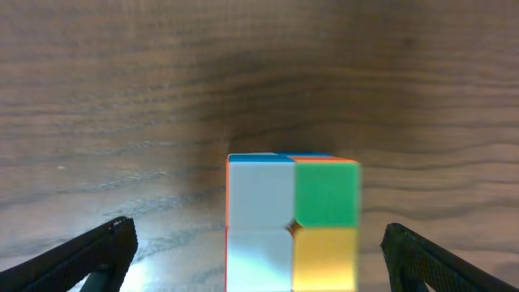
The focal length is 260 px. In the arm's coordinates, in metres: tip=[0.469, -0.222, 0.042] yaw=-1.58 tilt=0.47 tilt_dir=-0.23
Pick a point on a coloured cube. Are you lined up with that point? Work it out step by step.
Coloured cube: pixel (293, 208)
Where the gripper would land: (256, 241)
Gap right in the image ≈ 0.013 m
Gap up in the image ≈ 0.011 m
Image right, in the arm's axes = (cos(yaw), sin(yaw)) = (cos(-1.58), sin(-1.58)) = (-0.009, -1.000)
Image up, in the arm's axes = (-sin(yaw), cos(yaw)) = (1.000, -0.009)
Move = gap right · image right + gap up · image up = 0.013 · (-0.009, -1.000) + 0.011 · (1.000, -0.009) = (0.011, -0.013) m
Target = tip + move = (0.469, -0.222) + (0.011, -0.013) = (0.480, -0.235) m
Length of the move = √(0.011² + (-0.013)²) = 0.017 m
Lined up (within 0.02 m)? 0.017 < 0.02, so yes
